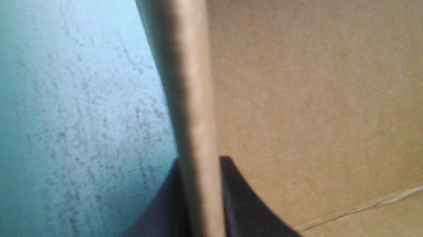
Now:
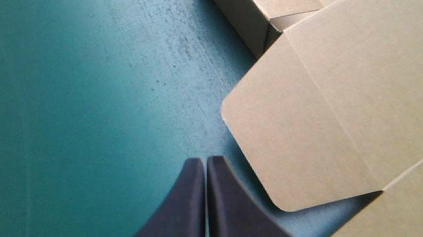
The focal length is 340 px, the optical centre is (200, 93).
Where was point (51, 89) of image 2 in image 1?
out of view
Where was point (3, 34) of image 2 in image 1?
out of view
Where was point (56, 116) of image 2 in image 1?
out of view
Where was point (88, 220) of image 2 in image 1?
out of view
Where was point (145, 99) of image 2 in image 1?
out of view
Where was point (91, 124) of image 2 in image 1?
out of view
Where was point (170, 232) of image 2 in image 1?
on the gripper
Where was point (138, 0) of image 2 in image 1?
[14, 108]
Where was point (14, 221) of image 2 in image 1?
out of view
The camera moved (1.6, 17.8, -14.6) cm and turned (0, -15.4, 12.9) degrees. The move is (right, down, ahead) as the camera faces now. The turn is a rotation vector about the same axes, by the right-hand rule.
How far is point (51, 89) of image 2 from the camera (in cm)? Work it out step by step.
Match in image 1: out of view, so can't triangulate
Estimated depth: about 45.0 cm
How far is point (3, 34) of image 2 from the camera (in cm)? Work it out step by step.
Match in image 1: out of view, so can't triangulate
Estimated depth: about 49.3 cm
